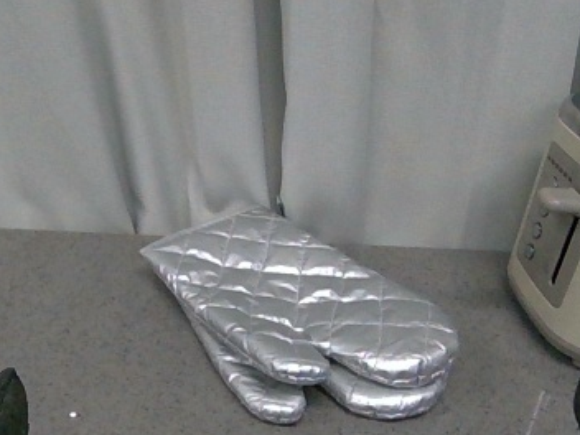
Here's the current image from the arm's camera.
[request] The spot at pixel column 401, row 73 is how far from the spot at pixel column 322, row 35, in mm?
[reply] about 85 mm
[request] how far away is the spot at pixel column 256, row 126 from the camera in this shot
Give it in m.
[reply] about 0.630 m
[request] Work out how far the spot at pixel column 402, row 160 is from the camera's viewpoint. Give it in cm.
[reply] about 65.6 cm
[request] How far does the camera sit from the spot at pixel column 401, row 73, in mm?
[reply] about 614 mm
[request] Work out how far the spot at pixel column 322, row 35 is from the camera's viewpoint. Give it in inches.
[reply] about 22.7 in
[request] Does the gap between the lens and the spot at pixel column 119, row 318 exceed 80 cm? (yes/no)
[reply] no
